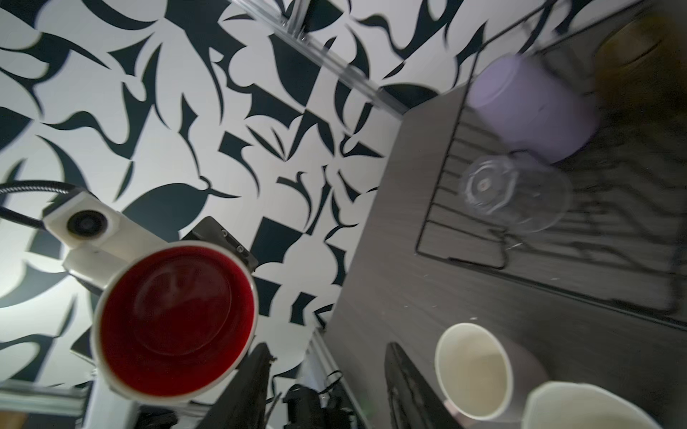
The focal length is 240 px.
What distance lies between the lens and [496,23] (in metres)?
0.459

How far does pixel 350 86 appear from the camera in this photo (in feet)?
2.515

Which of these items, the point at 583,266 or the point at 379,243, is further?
the point at 379,243

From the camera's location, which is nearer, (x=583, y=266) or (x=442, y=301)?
(x=583, y=266)

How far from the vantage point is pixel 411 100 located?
758 millimetres

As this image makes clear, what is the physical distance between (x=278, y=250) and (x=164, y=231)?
0.981 ft

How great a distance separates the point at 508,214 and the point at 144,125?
75.6cm

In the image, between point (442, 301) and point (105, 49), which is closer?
point (442, 301)

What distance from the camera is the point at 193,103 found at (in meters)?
0.620

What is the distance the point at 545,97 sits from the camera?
0.827 ft

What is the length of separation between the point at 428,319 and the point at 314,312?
0.451 m

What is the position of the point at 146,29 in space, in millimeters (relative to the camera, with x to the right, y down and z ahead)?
(-432, -420, 575)

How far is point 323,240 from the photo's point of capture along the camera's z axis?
2.568 feet

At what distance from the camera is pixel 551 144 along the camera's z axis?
273 millimetres

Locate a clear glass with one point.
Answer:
(508, 193)

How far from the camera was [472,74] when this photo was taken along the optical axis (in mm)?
544

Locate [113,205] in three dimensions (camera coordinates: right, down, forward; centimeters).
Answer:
(-51.5, -2.7, 58.0)

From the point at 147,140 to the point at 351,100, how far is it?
0.578 m
